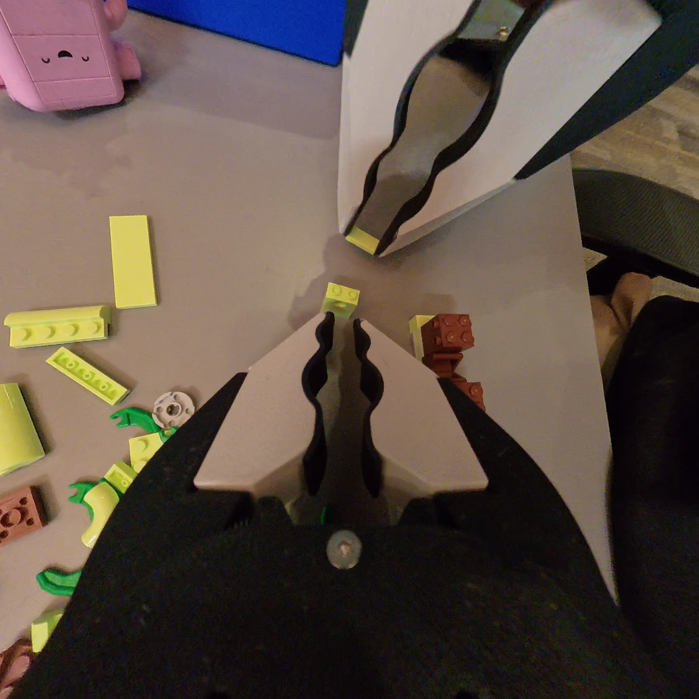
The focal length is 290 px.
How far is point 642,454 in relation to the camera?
16.5 cm

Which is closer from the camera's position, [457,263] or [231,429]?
[231,429]

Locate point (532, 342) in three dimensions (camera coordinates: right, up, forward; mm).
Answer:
(115, 4, 184)

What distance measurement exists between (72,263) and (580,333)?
289mm

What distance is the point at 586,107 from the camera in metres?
0.082

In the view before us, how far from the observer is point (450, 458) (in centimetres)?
7.0

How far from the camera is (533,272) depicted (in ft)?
0.652

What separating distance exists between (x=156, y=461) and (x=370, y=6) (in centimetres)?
12.8

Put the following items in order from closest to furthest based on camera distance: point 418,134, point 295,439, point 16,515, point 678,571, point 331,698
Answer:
point 331,698 → point 295,439 → point 16,515 → point 678,571 → point 418,134

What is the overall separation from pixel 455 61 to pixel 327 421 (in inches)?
11.76

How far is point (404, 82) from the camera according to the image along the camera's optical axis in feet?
0.289

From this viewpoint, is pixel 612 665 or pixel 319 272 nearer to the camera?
pixel 612 665

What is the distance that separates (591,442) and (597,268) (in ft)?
0.957

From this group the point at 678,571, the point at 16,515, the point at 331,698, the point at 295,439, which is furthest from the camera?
the point at 678,571

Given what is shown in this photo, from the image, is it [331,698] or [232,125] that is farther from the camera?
[232,125]

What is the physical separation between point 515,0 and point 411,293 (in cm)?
11.7

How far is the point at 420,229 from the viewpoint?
0.406 ft

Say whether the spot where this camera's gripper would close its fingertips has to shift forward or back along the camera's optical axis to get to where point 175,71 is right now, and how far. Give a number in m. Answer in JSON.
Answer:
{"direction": "forward", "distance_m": 0.022}

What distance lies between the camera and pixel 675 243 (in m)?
0.273

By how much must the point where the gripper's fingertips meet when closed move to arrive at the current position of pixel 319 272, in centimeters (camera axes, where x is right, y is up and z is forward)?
(-1.7, 2.9, 1.1)

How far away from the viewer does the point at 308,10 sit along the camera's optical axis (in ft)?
0.572

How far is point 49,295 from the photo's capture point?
0.131m

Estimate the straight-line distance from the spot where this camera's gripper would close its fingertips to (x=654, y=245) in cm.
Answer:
30.7

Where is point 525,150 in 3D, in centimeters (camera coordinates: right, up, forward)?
(5.6, 6.3, 9.3)

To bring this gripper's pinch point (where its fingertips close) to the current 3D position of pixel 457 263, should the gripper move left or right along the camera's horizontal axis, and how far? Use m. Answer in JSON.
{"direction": "right", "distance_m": 0.068}

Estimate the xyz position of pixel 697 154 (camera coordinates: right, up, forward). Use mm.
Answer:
(1863, 1045, 1569)

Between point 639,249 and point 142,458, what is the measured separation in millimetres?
391
